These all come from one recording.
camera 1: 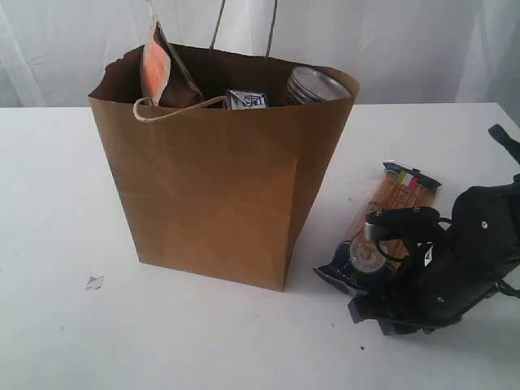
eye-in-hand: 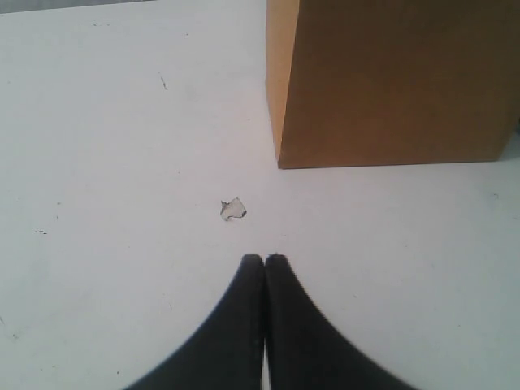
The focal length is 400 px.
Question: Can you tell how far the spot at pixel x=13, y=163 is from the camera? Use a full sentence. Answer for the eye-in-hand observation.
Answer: The distance from the camera to the spot at pixel x=13, y=163 is 38.1 centimeters.

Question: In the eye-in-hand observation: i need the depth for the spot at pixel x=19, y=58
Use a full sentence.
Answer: Measured from the camera, the spot at pixel x=19, y=58 is 55.0 centimeters away.

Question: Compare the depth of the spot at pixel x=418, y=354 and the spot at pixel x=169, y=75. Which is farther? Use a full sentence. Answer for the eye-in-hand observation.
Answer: Out of the spot at pixel x=418, y=354 and the spot at pixel x=169, y=75, the one further from the camera is the spot at pixel x=169, y=75.

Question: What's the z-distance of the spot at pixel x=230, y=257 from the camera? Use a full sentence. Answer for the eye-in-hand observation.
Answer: Seen from the camera, the spot at pixel x=230, y=257 lies at a depth of 30.1 centimeters.

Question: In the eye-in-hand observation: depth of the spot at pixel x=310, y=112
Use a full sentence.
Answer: The spot at pixel x=310, y=112 appears at a camera distance of 32.3 centimeters.

